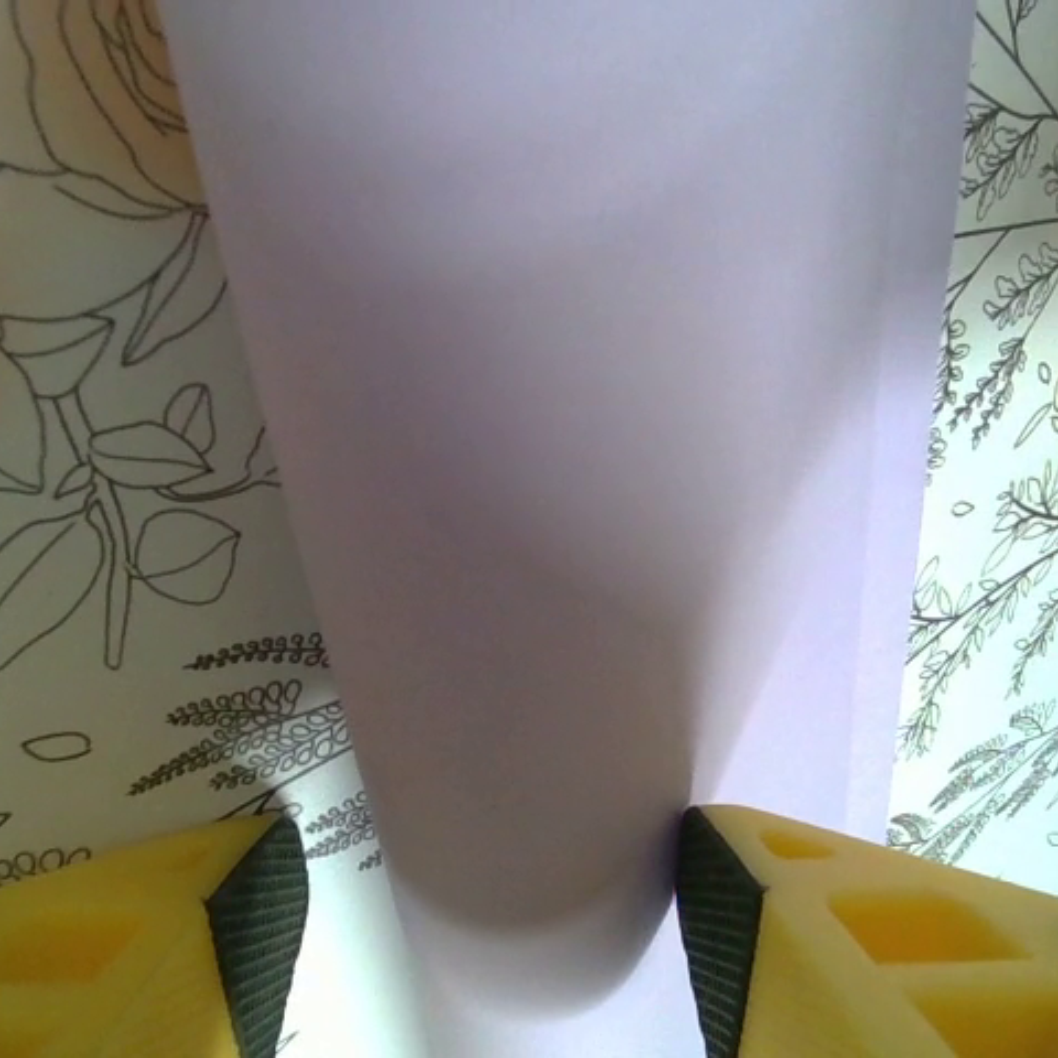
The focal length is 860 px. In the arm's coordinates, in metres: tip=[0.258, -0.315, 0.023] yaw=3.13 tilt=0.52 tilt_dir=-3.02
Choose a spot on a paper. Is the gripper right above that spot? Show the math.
Paper: pixel (589, 270)
Where the gripper would land: (456, 810)
Gap right in the image ≈ 0.015 m
Gap up in the image ≈ 0.059 m
Image right, in the arm's axes = (cos(yaw), sin(yaw)) = (cos(3.13), sin(3.13)) = (-1.000, 0.012)
Image up, in the arm's axes = (-sin(yaw), cos(yaw)) = (-0.012, -1.000)
Move = gap right × image right + gap up × image up = 0.015 × (-1.000, 0.012) + 0.059 × (-0.012, -1.000) = (-0.016, -0.059) m
New position = tip + move = (0.258, -0.315) + (-0.016, -0.059) = (0.242, -0.374) m
Distance to move = √((-0.016)² + (-0.059)²) = 0.061 m
Lined up (within 0.02 m)? 0.061 ≥ 0.02, so no
